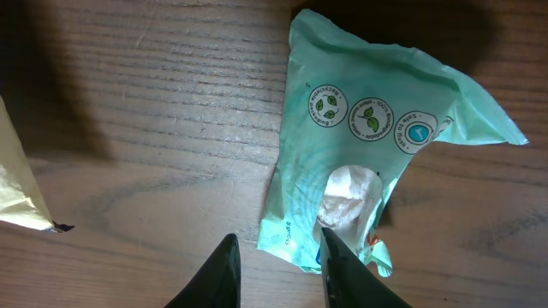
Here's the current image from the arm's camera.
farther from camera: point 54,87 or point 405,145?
Probably point 54,87.
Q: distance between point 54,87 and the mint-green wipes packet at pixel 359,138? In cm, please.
I get 13.3 centimeters.
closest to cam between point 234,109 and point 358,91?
Point 358,91 is closest.
